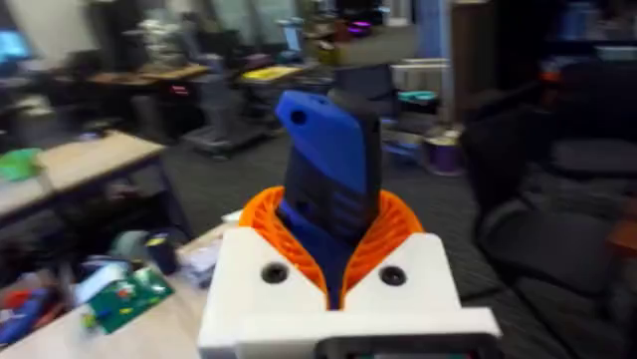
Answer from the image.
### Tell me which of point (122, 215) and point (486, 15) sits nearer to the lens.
point (122, 215)

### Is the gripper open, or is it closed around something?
Closed around an object

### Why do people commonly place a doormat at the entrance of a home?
A doormat allows people to wipe dirt and moisture from their shoes before entering.

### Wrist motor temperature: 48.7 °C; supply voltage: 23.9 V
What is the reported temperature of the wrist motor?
48.7 °C

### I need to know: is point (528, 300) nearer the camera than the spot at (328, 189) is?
nope

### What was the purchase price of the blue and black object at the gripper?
The price of that object cannot be determined from the photo.

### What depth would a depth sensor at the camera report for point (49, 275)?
1.10 m

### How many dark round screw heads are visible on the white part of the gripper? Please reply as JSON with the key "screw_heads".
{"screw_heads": 2}

